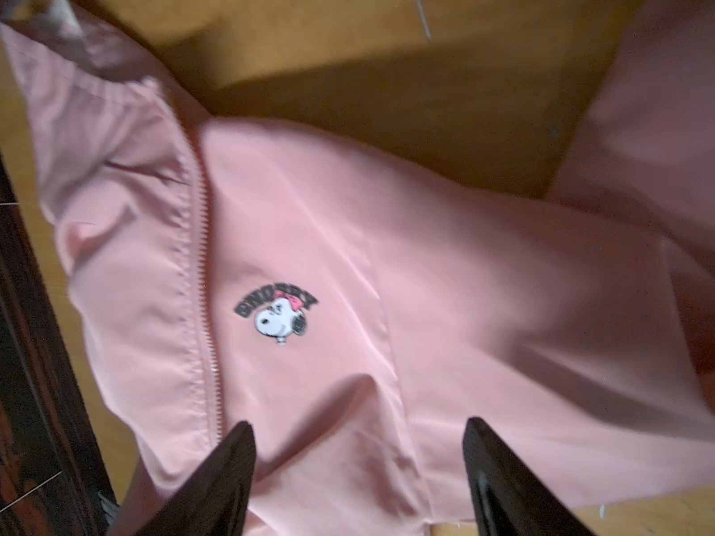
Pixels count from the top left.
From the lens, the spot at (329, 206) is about 0.15 metres away.
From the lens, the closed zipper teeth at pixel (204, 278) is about 0.19 metres away.
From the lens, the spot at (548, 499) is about 0.06 metres away.
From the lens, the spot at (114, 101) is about 0.20 metres away.
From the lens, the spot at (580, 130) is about 0.13 metres away.
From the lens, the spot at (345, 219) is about 0.14 metres away.
